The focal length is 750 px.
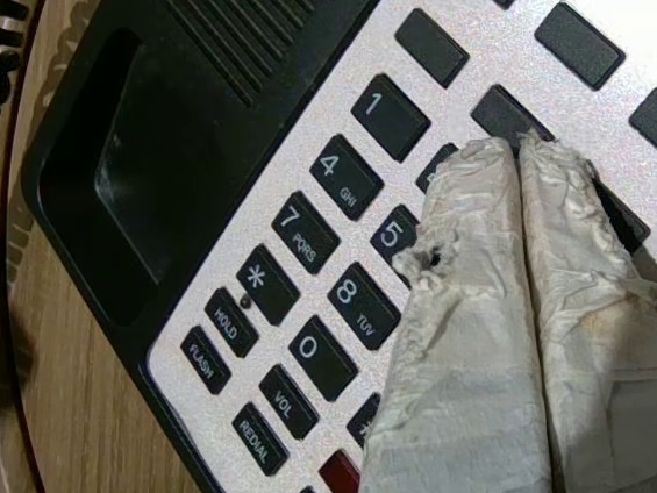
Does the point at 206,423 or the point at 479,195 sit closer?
the point at 479,195

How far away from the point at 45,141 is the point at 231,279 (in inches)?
3.26

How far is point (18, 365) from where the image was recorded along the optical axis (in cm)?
28.3

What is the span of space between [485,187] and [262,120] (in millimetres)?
76

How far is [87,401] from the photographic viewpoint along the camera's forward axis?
0.854 ft

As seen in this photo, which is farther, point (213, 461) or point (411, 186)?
point (213, 461)

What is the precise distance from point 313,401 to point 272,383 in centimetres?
1.2

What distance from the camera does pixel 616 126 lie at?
0.381 feet

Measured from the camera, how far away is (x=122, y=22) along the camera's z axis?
0.200 meters

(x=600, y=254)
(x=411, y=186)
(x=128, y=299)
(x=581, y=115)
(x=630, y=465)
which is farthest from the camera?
(x=128, y=299)

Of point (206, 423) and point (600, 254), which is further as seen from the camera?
point (206, 423)

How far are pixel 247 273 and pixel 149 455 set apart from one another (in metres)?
0.094

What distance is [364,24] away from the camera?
0.489 feet

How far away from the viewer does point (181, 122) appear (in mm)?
189

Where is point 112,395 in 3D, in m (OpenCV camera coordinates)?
(-0.066, 0.046, 0.253)

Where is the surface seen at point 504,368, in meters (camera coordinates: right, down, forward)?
(0.019, 0.013, 0.079)

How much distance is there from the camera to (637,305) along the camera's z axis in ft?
0.278

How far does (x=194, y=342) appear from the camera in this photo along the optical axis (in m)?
0.187

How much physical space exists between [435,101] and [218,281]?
7.1cm

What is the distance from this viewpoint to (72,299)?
26.3 cm

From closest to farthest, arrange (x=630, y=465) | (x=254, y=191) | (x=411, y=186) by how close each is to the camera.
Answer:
(x=630, y=465) < (x=411, y=186) < (x=254, y=191)

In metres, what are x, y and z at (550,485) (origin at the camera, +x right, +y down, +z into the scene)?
(0.021, 0.023, 0.070)
